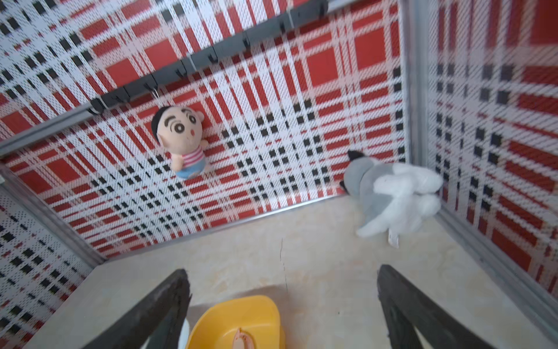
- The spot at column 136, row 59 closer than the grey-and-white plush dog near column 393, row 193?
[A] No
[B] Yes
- A
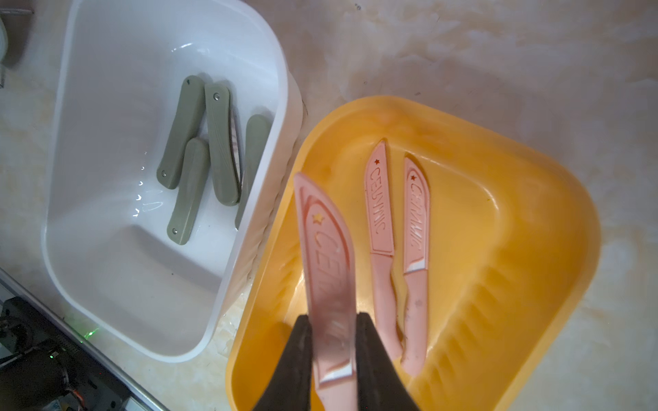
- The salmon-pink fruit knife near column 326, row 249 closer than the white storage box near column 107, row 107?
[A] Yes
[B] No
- A
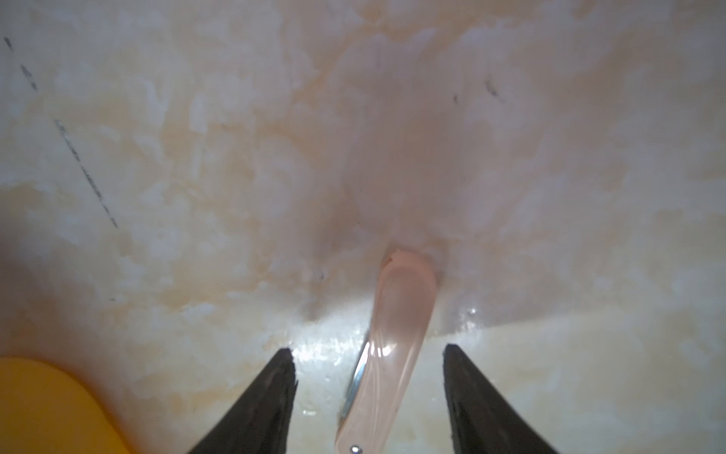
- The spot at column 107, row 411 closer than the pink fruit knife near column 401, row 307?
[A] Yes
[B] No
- B
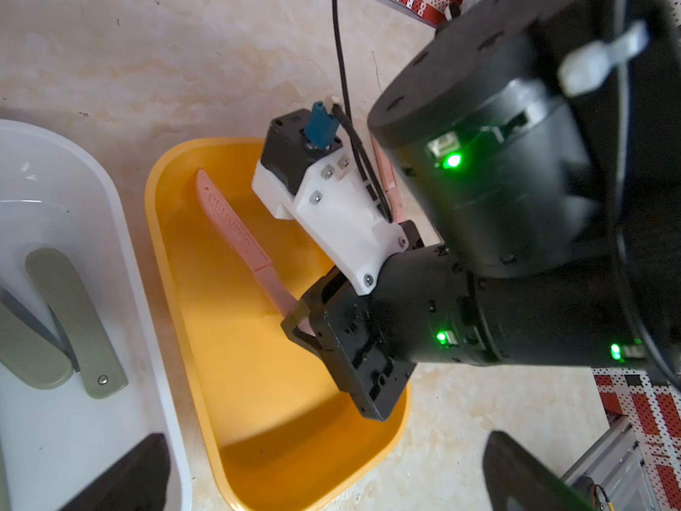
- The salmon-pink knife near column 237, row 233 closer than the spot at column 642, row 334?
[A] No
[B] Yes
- A
